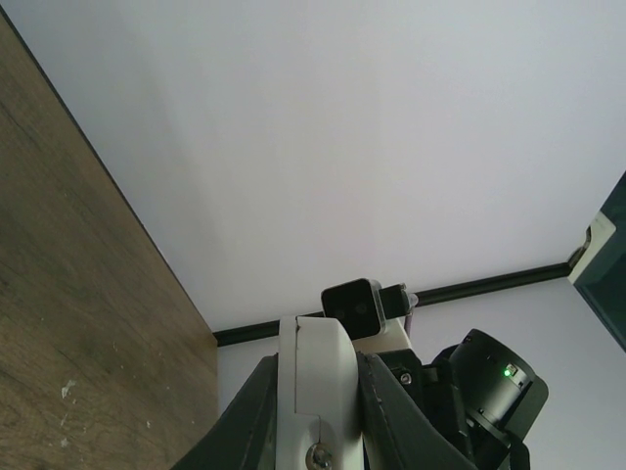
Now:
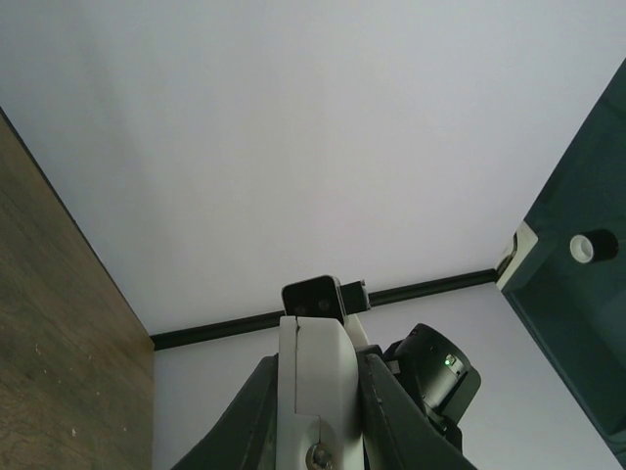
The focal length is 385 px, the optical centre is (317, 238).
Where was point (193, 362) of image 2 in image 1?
[253, 359]
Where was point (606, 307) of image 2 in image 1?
out of view
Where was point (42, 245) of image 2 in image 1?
[115, 248]
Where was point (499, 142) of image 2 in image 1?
[571, 125]
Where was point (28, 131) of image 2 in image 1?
[100, 143]
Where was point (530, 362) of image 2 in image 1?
[612, 365]
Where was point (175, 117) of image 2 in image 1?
[231, 121]
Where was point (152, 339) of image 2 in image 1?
[215, 336]
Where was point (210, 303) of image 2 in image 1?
[269, 300]
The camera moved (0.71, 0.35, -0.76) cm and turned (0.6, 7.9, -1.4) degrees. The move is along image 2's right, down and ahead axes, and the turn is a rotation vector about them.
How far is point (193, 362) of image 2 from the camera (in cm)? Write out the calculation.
Match in image 1: (253, 359)
Lens distortion: small
Without the rotation = (253, 359) rotated by (-0.6, -7.9, 1.4) degrees = (193, 365)
Disparity in y = 365 - 362 = 3 px, too small to triangulate
Depth by eye: about 91.2 cm
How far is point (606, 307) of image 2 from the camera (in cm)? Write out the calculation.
Match in image 1: out of view, so can't triangulate
Depth by eye: about 204.4 cm
